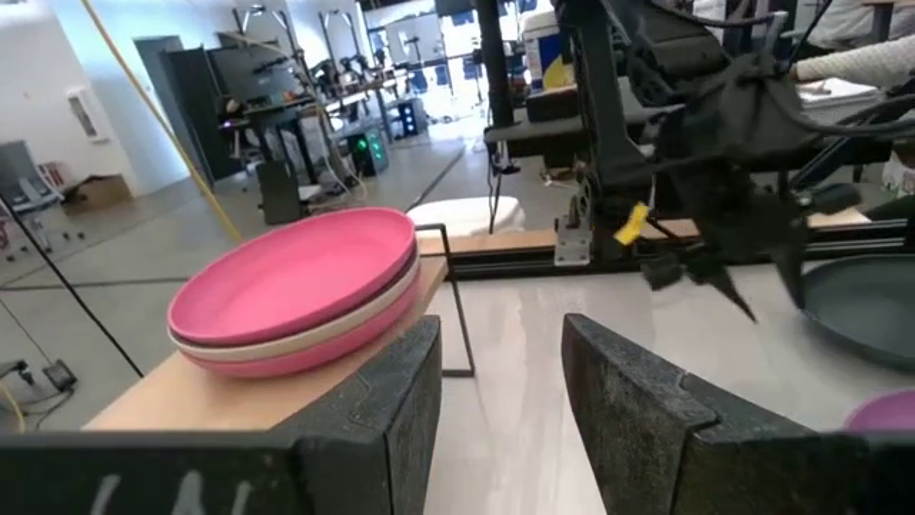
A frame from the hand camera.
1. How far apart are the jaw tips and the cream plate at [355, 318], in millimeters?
211 mm
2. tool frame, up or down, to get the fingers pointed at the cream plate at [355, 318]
down
